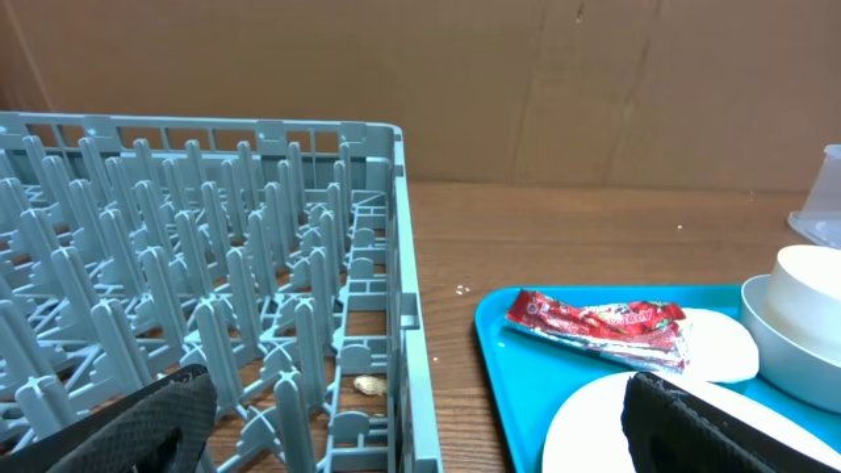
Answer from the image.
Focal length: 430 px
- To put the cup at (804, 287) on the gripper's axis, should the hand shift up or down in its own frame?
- down
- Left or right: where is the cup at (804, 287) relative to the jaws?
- right
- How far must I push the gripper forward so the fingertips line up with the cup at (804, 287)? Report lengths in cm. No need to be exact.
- 16 centimetres
